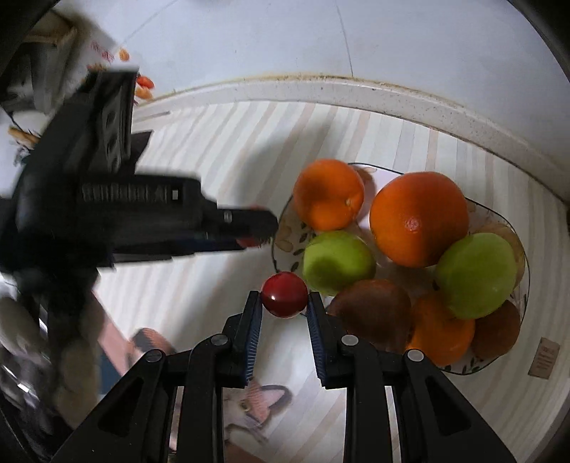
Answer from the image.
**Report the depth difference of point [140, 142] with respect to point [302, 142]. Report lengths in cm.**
By about 16.7 centimetres.

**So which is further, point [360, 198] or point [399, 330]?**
That's point [360, 198].

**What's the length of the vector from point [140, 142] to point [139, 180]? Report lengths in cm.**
Around 52.8 centimetres.

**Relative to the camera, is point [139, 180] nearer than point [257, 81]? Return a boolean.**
true

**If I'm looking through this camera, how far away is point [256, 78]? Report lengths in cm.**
I'd say 27.2 centimetres.

